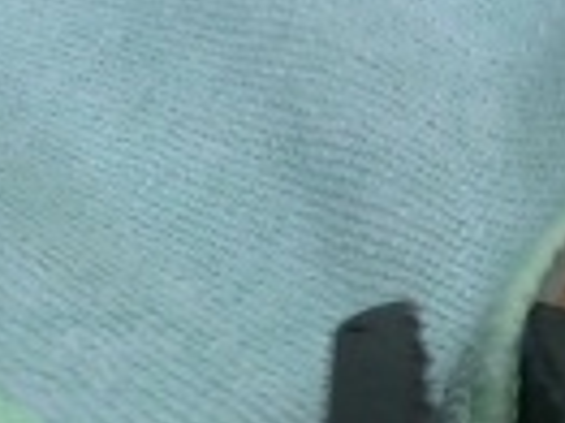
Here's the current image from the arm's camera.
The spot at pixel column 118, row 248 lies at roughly 13 centimeters from the camera.
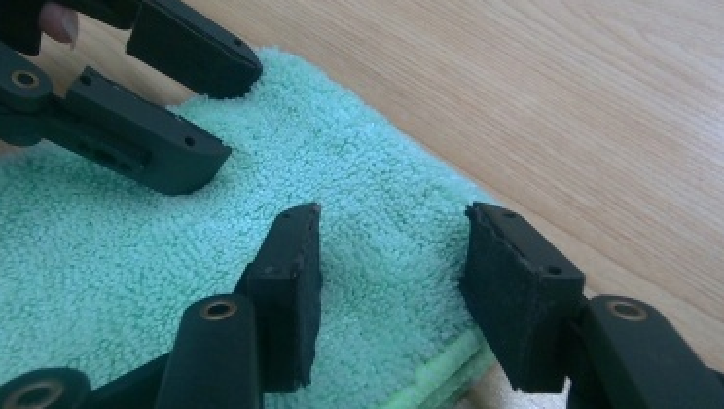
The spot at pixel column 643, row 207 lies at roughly 13 centimeters from the camera.
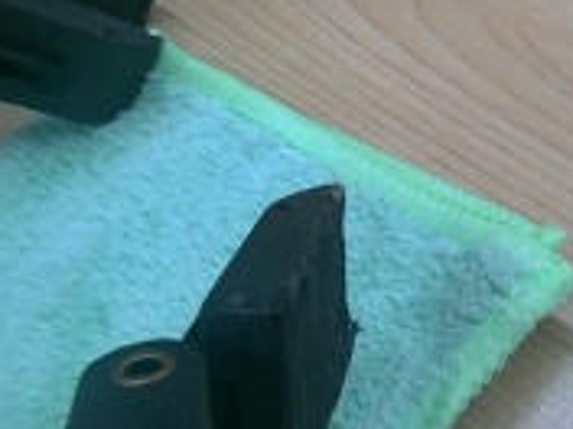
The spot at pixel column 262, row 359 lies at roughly 7 centimeters from the camera.
